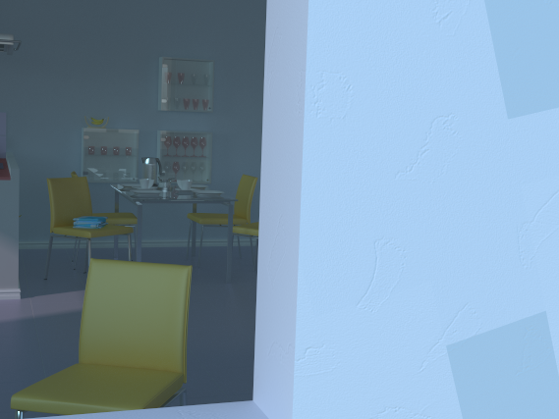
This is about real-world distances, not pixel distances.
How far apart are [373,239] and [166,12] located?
21.4 ft

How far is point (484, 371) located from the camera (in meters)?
1.36

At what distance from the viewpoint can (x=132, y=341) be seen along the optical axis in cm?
281

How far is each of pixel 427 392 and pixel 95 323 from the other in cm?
171

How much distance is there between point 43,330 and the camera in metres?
4.71

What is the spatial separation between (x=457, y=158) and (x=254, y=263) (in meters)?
5.38

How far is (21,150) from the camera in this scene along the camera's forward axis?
23.8 feet

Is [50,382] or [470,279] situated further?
[50,382]

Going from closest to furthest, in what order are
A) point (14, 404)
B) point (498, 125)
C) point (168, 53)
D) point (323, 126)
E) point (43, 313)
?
point (323, 126) < point (498, 125) < point (14, 404) < point (43, 313) < point (168, 53)

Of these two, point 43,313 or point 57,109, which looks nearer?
point 43,313

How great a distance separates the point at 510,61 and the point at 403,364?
49cm

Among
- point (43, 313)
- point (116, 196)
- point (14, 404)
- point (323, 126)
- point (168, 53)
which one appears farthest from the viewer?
point (168, 53)

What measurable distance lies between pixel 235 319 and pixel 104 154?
2.75m

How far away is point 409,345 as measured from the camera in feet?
4.31

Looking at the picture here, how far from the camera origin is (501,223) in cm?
134

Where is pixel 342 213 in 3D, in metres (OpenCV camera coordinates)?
(0.09, 0.01, 1.25)

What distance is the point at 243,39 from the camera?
7.71m

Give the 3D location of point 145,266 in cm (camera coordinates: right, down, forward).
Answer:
(-43, 18, 284)

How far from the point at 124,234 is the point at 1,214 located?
3.15ft

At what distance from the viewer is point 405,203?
4.21ft

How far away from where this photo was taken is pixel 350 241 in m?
1.26

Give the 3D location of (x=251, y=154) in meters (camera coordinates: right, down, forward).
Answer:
(-0.25, -0.49, 7.85)

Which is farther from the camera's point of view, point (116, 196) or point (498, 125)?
point (116, 196)
